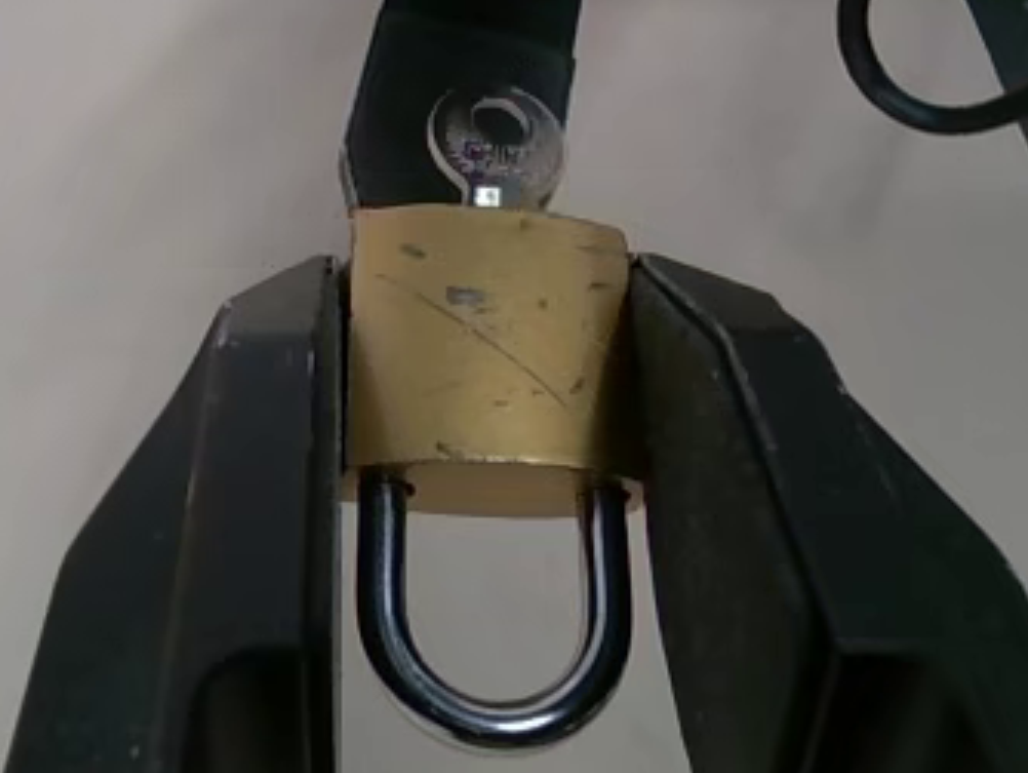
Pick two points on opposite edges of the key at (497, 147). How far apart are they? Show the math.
Physical span ≈ 1.2 cm
Edges: (429, 147), (561, 147)
Apparent span = 561 - 429 = 132 px
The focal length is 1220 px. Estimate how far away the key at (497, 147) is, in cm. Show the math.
Depth = focal length * physical span / apparent span = 1220 * 1.2 / 132 = 11.1 cm
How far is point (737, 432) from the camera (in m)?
0.07
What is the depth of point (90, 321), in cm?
22.9
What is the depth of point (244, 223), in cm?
24.4
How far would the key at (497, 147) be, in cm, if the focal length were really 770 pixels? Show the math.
Depth = focal length * physical span / apparent span = 770 * 1.2 / 132 = 7.0 cm
